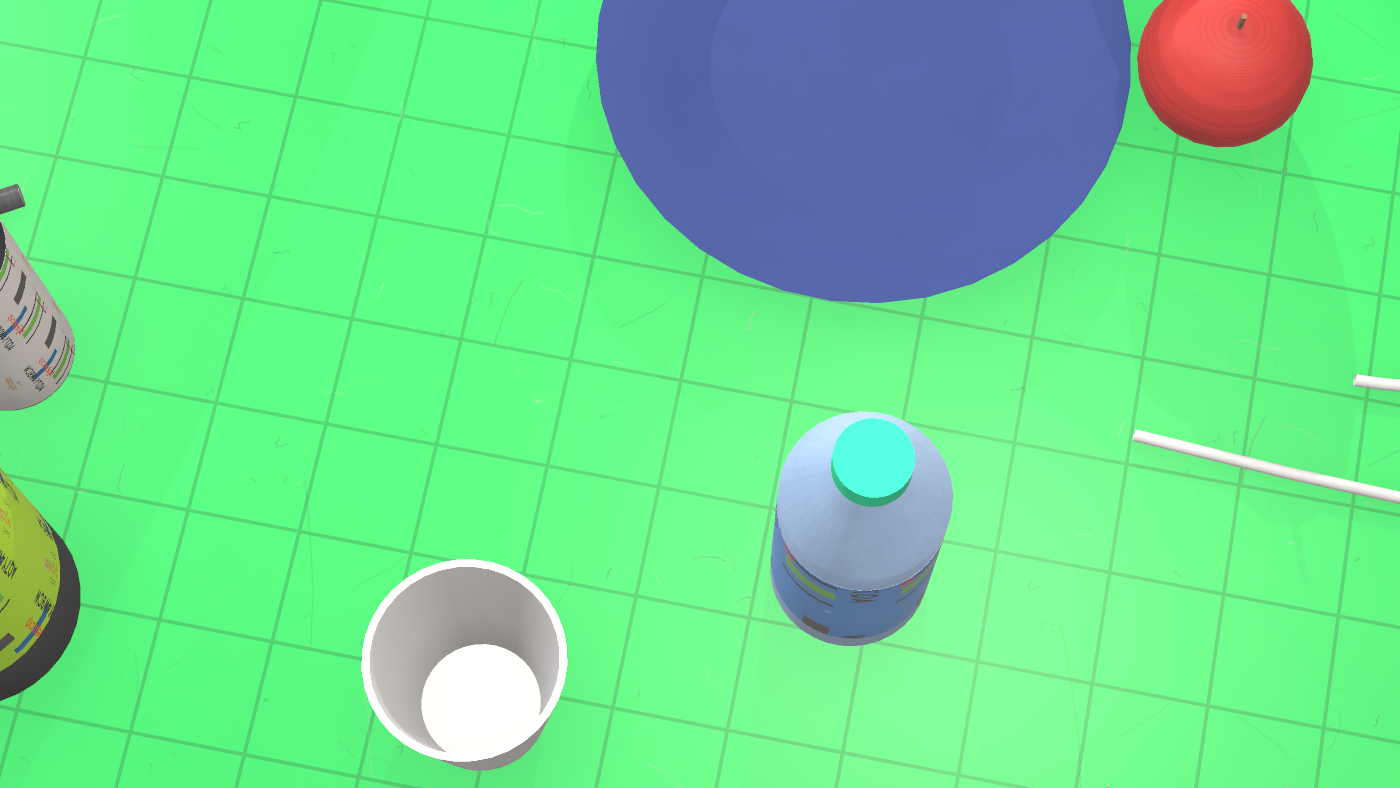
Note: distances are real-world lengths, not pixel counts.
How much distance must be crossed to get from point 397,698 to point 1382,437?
43.2cm

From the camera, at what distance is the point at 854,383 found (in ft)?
3.903

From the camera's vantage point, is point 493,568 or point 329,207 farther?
point 329,207

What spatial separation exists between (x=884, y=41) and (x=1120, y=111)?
0.110 m

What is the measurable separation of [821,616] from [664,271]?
0.180m

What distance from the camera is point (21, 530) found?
105.9cm

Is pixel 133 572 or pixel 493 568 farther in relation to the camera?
pixel 133 572

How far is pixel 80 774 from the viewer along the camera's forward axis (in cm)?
113.9

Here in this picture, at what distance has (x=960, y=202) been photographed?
47.50 inches

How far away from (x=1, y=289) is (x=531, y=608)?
240mm

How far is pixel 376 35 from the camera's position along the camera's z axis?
1.238m

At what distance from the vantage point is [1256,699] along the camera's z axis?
114.9cm

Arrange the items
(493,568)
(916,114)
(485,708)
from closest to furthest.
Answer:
(493,568) < (485,708) < (916,114)

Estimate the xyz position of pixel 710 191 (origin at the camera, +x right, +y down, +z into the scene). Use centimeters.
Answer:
(0.5, -8.8, 120.2)

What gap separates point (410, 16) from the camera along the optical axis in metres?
1.241

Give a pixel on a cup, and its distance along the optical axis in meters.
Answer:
(465, 663), 1.149 meters

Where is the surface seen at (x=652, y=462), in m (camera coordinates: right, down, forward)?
(-0.020, 0.029, 1.179)

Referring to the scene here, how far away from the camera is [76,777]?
44.82 inches
